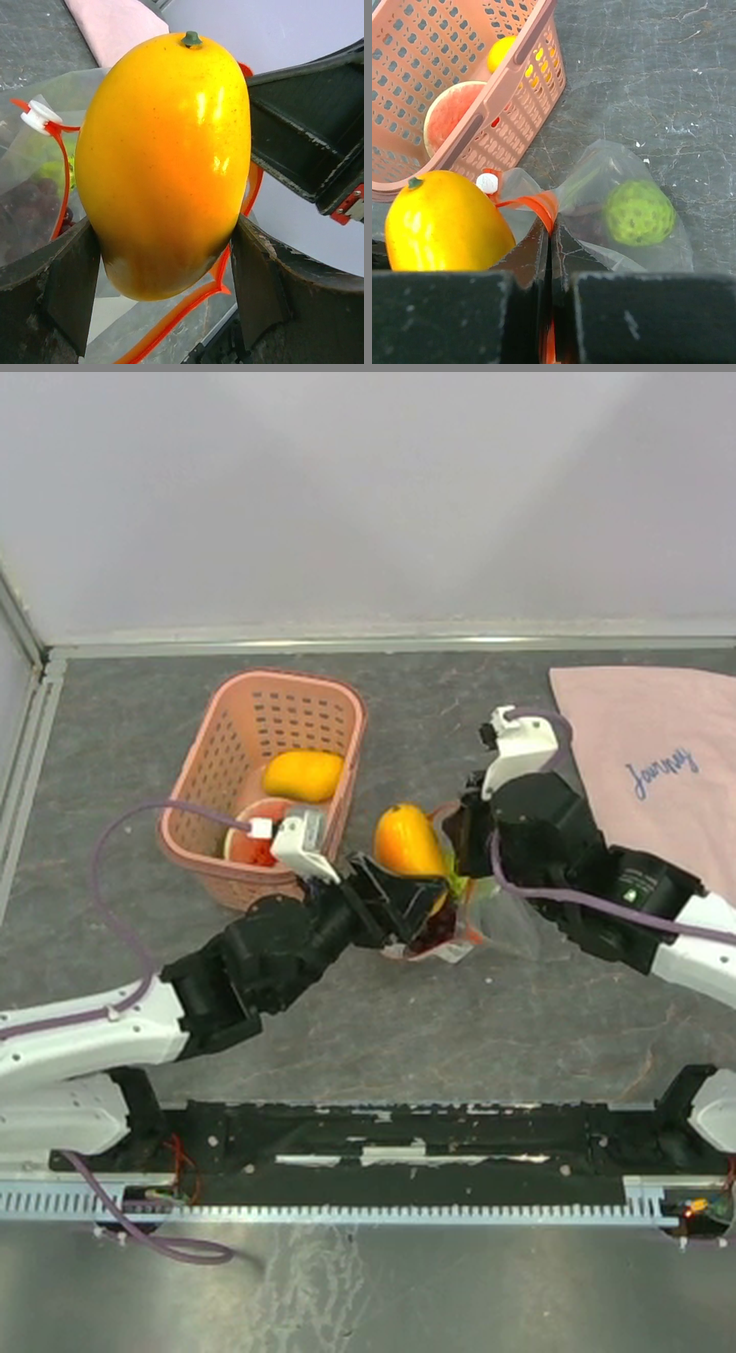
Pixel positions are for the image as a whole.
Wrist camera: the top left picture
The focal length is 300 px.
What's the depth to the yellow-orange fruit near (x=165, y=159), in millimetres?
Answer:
90 mm
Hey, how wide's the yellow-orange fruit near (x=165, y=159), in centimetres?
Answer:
6.2 cm
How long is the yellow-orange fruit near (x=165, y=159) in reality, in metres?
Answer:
0.102 m
